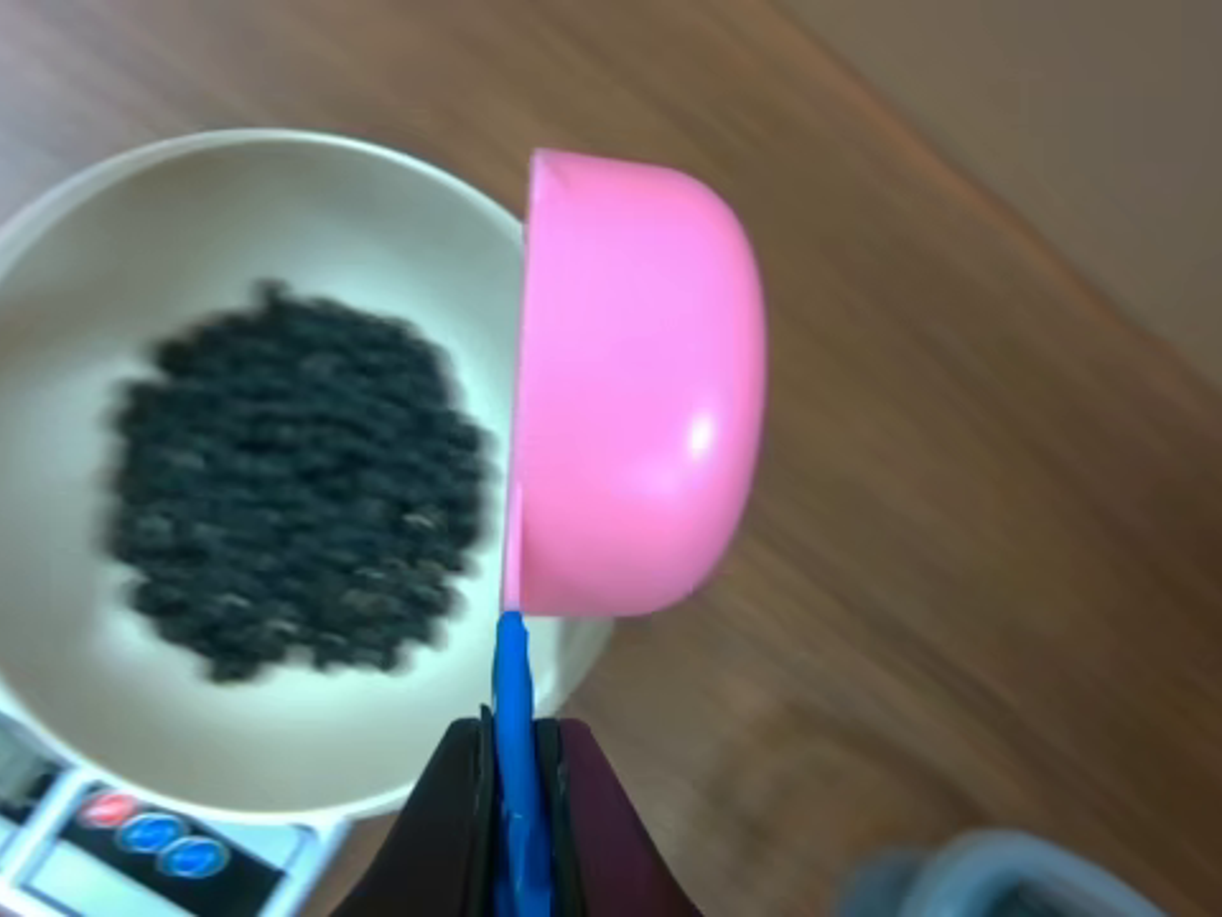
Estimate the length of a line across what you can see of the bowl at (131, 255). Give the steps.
Real size ≈ 15.9 cm
Opposite edges: (177, 805), (228, 129)
Size in pixels = √((228 − 177)² + (805 − 129)²) = 678 px
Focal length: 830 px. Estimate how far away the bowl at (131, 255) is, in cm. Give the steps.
Depth = focal length × real size ÷ size in pixels = 830 × 15.9 ÷ 678 = 19.5 cm
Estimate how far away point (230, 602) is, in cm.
24.1
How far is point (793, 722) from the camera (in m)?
0.337
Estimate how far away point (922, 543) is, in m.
0.371
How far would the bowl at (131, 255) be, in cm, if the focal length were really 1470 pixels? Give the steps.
Depth = focal length × real size ÷ size in pixels = 1470 × 15.9 ÷ 678 = 34.5 cm
